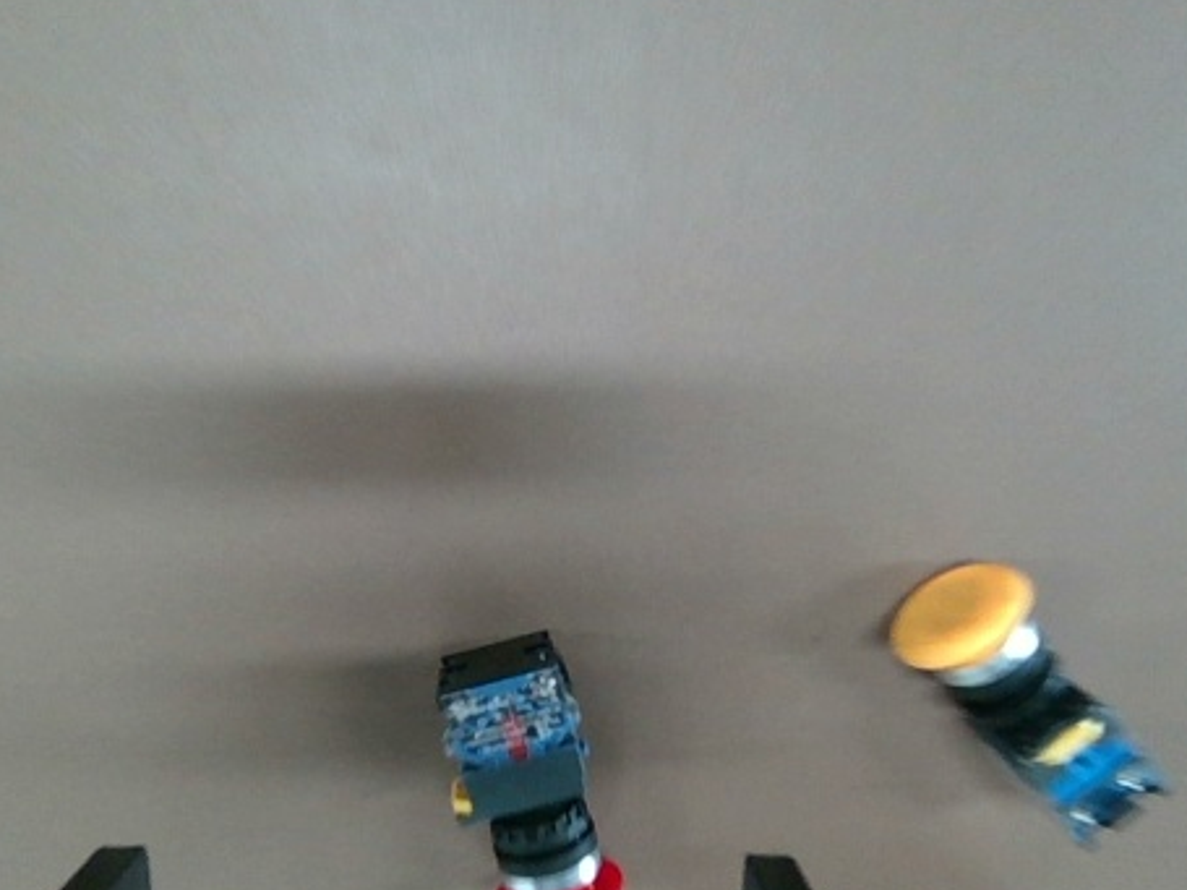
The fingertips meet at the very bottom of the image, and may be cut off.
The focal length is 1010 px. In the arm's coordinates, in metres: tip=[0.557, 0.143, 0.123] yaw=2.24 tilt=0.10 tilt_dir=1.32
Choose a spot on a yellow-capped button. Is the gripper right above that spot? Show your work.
Yellow-capped button: pixel (1013, 687)
Spot straight below the gripper: (452, 634)
Gap right in the picture ~ 0.151 m
Gap up in the picture ~ -0.011 m
Picture right, in the arm's axes = (cos(yaw), sin(yaw)) = (cos(2.24), sin(2.24)) = (-0.620, 0.784)
Picture up, in the arm's axes = (-sin(yaw), cos(yaw)) = (-0.784, -0.620)
Move = gap right * picture right + gap up * picture up = 0.151 * (-0.620, 0.784) + (-0.011) * (-0.784, -0.620) = (-0.085, 0.125) m
Target = tip + move = (0.557, 0.143) + (-0.085, 0.125) = (0.472, 0.268) m
Distance to move = sqrt((-0.085)**2 + 0.125**2) = 0.151 m
Lined up (within 0.02 m)? 0.151 >= 0.02, so no
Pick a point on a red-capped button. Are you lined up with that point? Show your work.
Red-capped button: pixel (523, 784)
Spot straight below the gripper: (452, 634)
Gap right in the picture ~ 0.018 m
Gap up in the picture ~ -0.034 m
Picture right, in the arm's axes = (cos(yaw), sin(yaw)) = (cos(2.24), sin(2.24)) = (-0.620, 0.784)
Picture up, in the arm's axes = (-sin(yaw), cos(yaw)) = (-0.784, -0.620)
Move = gap right * picture right + gap up * picture up = 0.018 * (-0.620, 0.784) + (-0.034) * (-0.784, -0.620) = (0.015, 0.035) m
Target = tip + move = (0.557, 0.143) + (0.015, 0.035) = (0.572, 0.178) m
Distance to move = sqrt(0.015**2 + 0.035**2) = 0.038 m
Lined up (within 0.02 m)? 0.038 >= 0.02, so no
